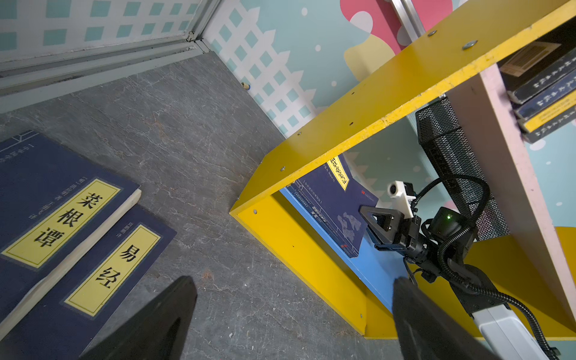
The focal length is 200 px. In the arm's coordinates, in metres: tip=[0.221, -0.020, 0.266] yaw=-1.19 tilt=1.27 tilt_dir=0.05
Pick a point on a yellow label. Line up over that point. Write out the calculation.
Yellow label: pixel (88, 298)
Going straight down, the gripper lands at: (126, 323)
Gap right in the image ≈ -0.044 m
Gap up in the image ≈ 0.019 m
Image right, in the arm's axes = (cos(yaw), sin(yaw)) = (cos(-1.19), sin(-1.19)) = (0.372, -0.928)
Image up, in the arm's axes = (-sin(yaw), cos(yaw)) = (0.928, 0.372)
Move = gap right * image right + gap up * image up = -0.044 * (0.372, -0.928) + 0.019 * (0.928, 0.372) = (0.001, 0.048) m
Target = tip + move = (0.221, -0.020) + (0.001, 0.048) = (0.222, 0.028) m
Distance to move = sqrt(0.001^2 + 0.048^2) = 0.048 m
Lined up before moving (within 0.02 m)? 0.048 >= 0.02, so no
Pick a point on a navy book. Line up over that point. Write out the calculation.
Navy book: pixel (333, 196)
Going straight down, the gripper lands at: (126, 323)
Gap right in the image ≈ 0.204 m
Gap up in the image ≈ 0.176 m
Image right, in the arm's axes = (cos(yaw), sin(yaw)) = (cos(-1.19), sin(-1.19)) = (0.372, -0.928)
Image up, in the arm's axes = (-sin(yaw), cos(yaw)) = (0.928, 0.372)
Move = gap right * image right + gap up * image up = 0.204 * (0.372, -0.928) + 0.176 * (0.928, 0.372) = (0.239, -0.124) m
Target = tip + move = (0.221, -0.020) + (0.239, -0.124) = (0.460, -0.144) m
Distance to move = sqrt(0.239^2 + (-0.124)^2) = 0.269 m
Lined up before moving (within 0.02 m)? 0.269 >= 0.02, so no
